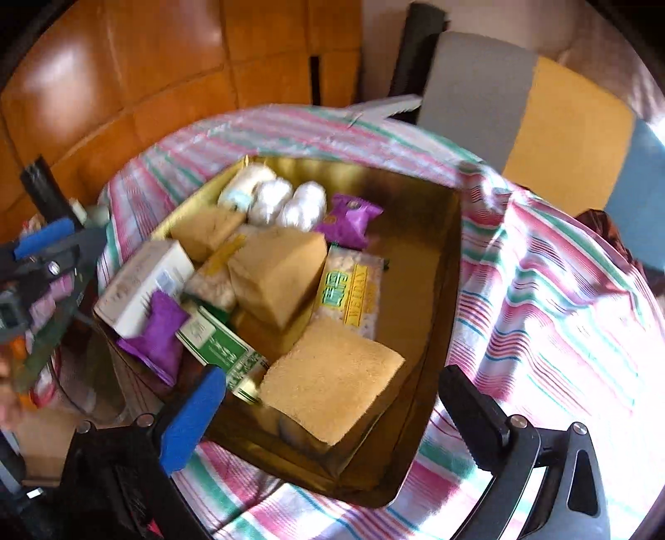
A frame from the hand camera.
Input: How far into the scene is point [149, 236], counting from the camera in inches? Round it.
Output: 8 inches
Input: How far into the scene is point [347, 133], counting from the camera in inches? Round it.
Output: 16 inches
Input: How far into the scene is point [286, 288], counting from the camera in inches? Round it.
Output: 7 inches
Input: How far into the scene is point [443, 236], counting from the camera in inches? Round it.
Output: 10 inches
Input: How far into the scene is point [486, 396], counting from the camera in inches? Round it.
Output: 3 inches
